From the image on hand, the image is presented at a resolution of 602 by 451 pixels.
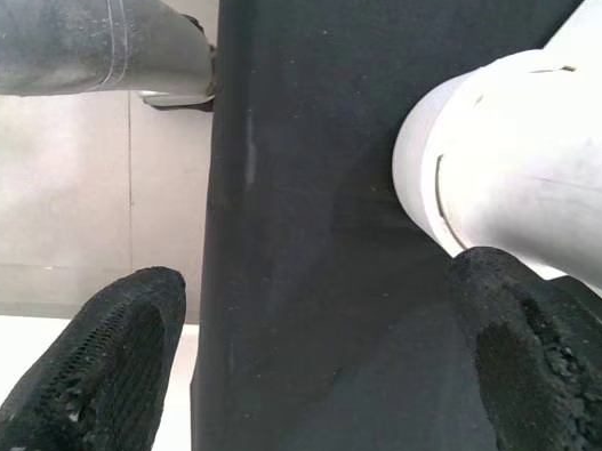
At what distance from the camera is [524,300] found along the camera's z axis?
0.077 m

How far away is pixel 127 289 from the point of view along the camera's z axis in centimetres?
8.4

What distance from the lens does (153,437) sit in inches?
3.41

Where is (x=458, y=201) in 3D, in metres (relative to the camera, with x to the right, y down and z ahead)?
(0.049, -0.008, 0.148)

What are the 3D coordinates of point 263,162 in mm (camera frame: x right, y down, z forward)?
(-18, -29, 217)

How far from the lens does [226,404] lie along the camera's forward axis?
25.3 centimetres

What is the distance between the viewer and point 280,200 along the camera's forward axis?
222 millimetres

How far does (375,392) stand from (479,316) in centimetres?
18.5

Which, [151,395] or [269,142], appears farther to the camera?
[269,142]

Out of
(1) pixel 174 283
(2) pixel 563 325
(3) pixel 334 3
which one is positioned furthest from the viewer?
(3) pixel 334 3

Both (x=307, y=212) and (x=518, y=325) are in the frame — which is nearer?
(x=518, y=325)

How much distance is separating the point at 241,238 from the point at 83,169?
28.53 inches

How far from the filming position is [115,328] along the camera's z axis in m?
0.073

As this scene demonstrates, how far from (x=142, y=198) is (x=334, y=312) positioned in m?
0.702

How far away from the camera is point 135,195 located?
2.814 feet

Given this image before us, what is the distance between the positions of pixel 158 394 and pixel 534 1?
21.8 centimetres

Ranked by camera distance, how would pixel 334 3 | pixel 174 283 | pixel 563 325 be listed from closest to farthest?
pixel 563 325 → pixel 174 283 → pixel 334 3

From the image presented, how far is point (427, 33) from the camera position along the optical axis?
205 mm

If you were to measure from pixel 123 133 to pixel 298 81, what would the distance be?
0.711 metres

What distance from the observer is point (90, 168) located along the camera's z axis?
0.840 meters

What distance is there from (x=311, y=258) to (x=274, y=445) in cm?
11.4

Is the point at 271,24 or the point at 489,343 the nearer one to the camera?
the point at 489,343

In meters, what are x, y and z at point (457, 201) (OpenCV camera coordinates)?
(0.049, -0.008, 0.149)
